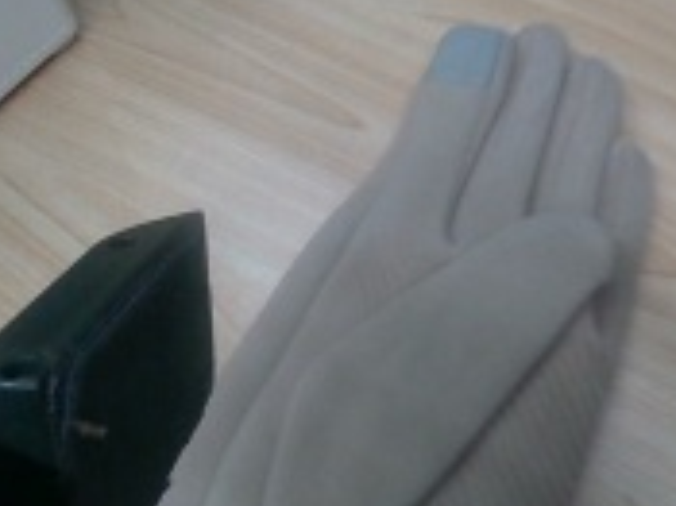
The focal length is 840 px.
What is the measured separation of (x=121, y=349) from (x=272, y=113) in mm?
178

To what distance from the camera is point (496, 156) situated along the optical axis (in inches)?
9.14

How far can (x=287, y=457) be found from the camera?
19.8 cm

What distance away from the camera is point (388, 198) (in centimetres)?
23.0

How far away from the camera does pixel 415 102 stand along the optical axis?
246mm

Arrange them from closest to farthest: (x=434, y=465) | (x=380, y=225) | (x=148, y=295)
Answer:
(x=148, y=295)
(x=434, y=465)
(x=380, y=225)

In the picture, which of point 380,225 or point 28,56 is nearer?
point 380,225

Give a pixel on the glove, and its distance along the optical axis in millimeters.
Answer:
(426, 345), 207 millimeters

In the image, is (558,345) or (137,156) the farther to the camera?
(137,156)

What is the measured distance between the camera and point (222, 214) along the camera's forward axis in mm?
234

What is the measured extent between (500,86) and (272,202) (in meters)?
0.075

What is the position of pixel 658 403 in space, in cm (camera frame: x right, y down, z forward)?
(7.6, 3.6, 19.2)

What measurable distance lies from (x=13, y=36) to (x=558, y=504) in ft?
0.649

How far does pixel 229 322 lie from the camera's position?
218 millimetres

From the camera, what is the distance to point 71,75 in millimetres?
266

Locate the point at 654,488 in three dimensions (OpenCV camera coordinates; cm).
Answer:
(7.1, 5.3, 18.3)

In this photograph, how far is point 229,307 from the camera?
0.220 meters

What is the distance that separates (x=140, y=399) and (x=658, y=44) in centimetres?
21.6
